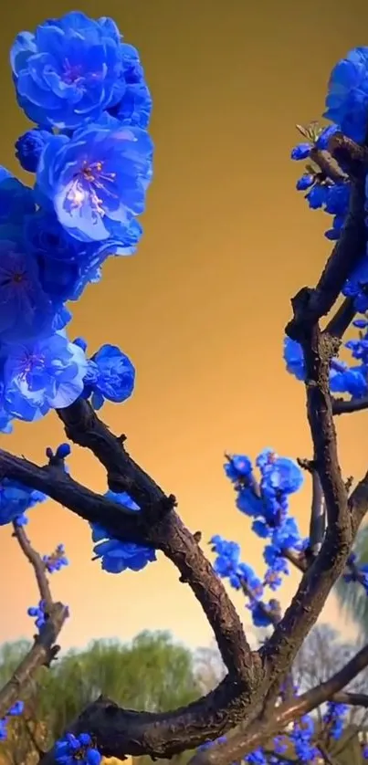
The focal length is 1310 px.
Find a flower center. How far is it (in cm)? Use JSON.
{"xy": [90, 186], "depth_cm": 41.3}
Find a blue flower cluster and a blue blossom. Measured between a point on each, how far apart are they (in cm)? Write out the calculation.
Blue flower cluster: at (264, 524), depth ≈ 83.0 cm
Blue blossom: at (97, 180), depth ≈ 41.6 cm
Offset across the image ≈ 17.3 cm
Depth offset = 83.0 − 41.6 = 41.4 cm
Total distance = √(offset across the image² + depth offset²) = √(17.3² + 41.4²) = 44.9 cm
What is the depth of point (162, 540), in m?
0.513
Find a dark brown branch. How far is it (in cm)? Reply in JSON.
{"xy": [336, 515], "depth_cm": 56.2}
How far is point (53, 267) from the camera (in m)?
0.415
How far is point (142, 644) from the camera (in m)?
1.218
